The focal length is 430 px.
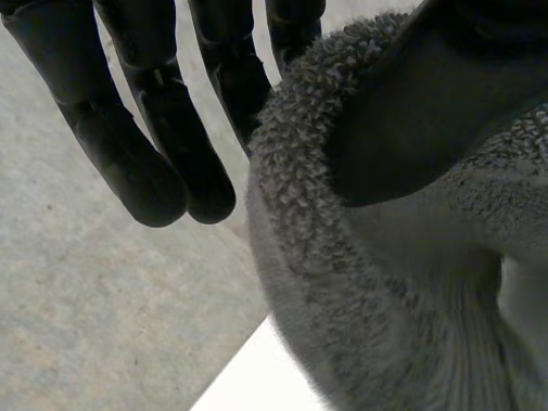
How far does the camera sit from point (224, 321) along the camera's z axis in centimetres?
59.8

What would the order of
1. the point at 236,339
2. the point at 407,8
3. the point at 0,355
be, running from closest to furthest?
the point at 0,355 → the point at 236,339 → the point at 407,8

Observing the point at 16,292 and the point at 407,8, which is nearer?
the point at 16,292

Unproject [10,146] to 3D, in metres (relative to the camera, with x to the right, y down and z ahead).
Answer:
(-0.324, -0.072, 0.526)

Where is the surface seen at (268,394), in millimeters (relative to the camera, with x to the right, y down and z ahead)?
(-6, 201, 443)

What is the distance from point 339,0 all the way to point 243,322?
553 mm

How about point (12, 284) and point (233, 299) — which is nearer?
point (12, 284)

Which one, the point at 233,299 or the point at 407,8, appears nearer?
the point at 233,299

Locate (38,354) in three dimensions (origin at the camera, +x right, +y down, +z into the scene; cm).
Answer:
(-28.7, 18.2, 50.9)

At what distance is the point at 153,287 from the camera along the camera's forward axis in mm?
568

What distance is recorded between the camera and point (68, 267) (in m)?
0.53

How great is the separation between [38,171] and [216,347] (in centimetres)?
32.7

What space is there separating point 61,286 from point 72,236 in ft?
0.21

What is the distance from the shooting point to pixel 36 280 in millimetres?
519

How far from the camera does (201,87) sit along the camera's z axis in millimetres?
627

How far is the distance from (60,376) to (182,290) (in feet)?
0.60

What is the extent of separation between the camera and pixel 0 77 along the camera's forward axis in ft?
1.74

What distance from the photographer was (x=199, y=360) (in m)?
0.58

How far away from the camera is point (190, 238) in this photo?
0.59 meters

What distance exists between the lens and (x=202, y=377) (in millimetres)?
576

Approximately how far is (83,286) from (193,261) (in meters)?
0.14

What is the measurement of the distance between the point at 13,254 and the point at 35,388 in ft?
0.54

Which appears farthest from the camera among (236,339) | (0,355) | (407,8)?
(407,8)
